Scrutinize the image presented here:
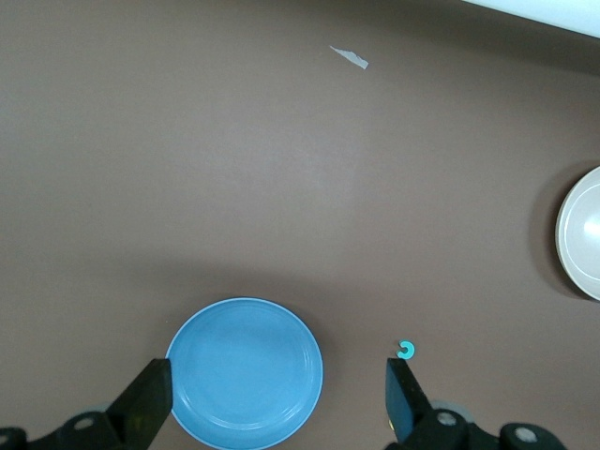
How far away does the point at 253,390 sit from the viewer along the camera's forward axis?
474 millimetres

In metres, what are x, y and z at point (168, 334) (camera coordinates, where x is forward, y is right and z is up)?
(0.466, -0.173, -0.135)

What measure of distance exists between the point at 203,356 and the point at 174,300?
8.2 centimetres

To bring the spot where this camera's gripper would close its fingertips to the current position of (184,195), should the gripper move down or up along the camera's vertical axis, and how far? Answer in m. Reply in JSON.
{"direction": "up", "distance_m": 0.105}

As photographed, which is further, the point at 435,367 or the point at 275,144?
the point at 435,367

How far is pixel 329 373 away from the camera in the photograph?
485 millimetres

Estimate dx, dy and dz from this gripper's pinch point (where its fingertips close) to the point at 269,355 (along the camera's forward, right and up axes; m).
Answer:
(0.310, -0.033, -0.103)

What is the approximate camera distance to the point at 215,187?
46.0cm

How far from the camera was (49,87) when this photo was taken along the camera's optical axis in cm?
43.8

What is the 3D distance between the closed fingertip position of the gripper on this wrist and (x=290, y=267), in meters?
0.31

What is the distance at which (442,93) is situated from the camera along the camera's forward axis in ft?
1.56

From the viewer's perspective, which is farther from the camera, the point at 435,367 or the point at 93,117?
the point at 435,367

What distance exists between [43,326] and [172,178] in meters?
0.25

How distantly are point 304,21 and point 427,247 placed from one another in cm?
33.4

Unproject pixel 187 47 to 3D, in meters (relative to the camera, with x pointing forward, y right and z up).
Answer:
(0.448, -0.144, 0.226)

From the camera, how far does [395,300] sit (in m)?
0.49

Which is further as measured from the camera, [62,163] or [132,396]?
[62,163]

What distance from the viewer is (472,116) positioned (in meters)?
0.48

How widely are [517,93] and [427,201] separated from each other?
18.9 cm

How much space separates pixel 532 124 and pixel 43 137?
0.63m

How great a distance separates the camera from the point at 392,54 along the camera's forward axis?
1.535ft

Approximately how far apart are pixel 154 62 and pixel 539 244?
1.838 ft

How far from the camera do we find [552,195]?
49.4 centimetres

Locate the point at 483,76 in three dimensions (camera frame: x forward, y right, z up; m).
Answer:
(0.478, 0.239, 0.203)

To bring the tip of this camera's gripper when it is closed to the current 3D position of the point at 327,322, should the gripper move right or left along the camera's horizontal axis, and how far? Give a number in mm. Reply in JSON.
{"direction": "right", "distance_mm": 43}
